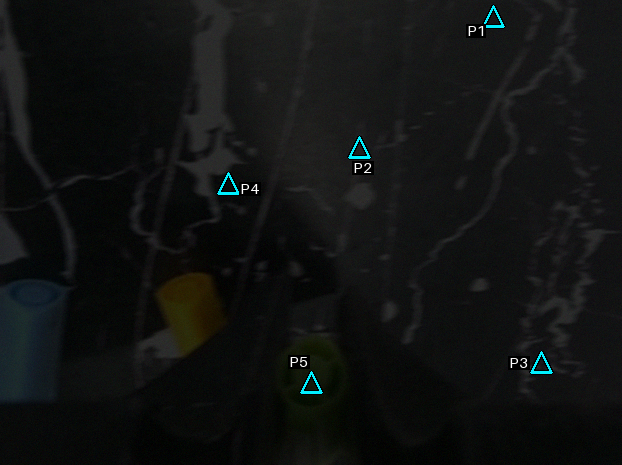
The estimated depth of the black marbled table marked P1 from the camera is 13 cm.
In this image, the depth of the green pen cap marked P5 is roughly 11 cm.
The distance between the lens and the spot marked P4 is 13 cm.
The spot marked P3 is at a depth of 19 cm.
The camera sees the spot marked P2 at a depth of 14 cm.
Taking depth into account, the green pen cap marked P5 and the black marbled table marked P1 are 9 cm apart.
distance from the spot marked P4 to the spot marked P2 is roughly 3 cm
